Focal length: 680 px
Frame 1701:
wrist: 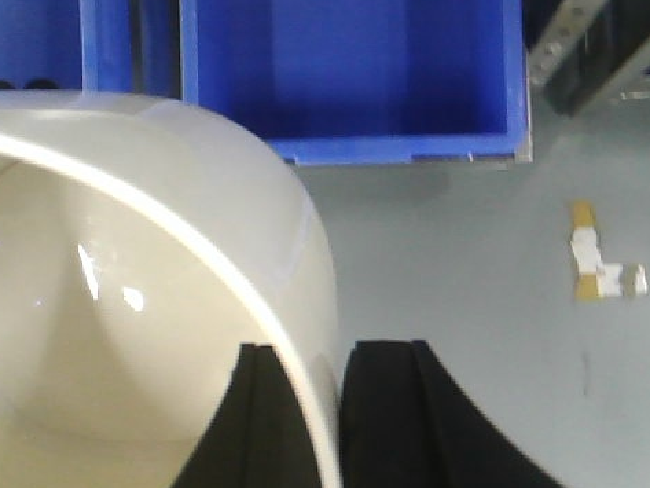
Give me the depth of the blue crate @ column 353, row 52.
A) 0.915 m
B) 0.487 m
A
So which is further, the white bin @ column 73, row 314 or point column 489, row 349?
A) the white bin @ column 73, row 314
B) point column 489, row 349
B
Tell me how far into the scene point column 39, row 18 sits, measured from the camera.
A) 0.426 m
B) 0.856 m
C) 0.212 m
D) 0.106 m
B
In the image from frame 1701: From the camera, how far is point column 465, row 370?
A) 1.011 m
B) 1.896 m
A
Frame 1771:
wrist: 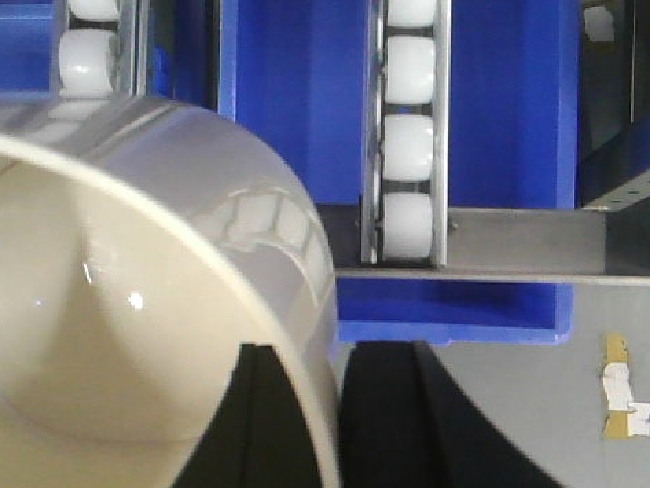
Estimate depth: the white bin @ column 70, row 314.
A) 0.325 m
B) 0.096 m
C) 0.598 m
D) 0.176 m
D
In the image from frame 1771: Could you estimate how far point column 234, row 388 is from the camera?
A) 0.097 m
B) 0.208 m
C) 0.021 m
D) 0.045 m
A
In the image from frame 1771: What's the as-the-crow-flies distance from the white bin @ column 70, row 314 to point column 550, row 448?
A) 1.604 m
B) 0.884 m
B
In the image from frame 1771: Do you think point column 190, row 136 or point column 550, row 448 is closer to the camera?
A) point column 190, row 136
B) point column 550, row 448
A
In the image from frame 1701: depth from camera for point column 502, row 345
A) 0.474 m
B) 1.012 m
B
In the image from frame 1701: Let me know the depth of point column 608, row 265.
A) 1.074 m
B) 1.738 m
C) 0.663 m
A
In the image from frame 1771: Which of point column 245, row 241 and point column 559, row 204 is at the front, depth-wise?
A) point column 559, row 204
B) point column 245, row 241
B
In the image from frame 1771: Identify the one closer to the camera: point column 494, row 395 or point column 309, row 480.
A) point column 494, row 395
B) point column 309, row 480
B
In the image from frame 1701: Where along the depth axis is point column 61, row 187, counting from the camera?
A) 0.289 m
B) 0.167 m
B
